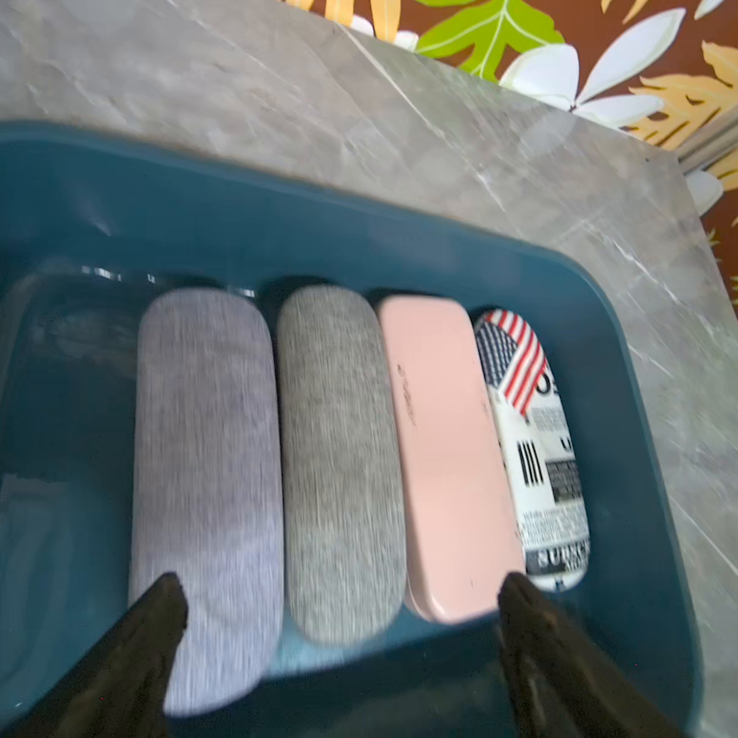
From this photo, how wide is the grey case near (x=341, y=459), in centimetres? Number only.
5.8
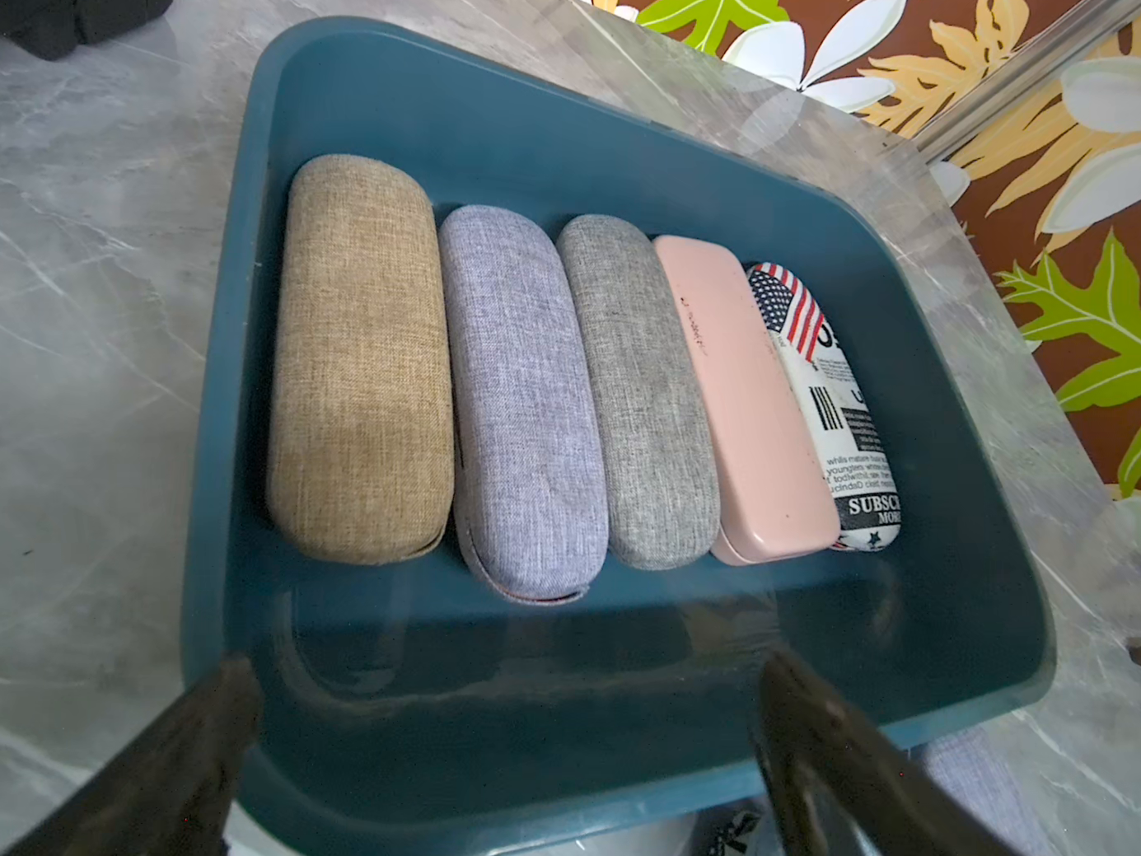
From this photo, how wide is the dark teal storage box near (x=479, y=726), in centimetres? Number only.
24.8
